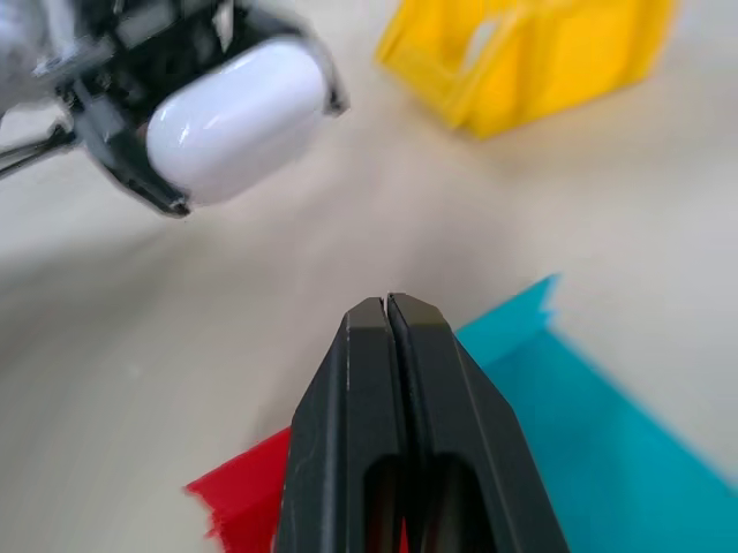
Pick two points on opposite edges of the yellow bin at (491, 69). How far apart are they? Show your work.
Real span ≈ 18.5 cm
Opposite edges: (390, 69), (649, 69)
Span in pixels = 649 − 390 = 259 px
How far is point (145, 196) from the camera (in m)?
0.144
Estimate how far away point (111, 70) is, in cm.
16.1
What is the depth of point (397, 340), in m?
0.076
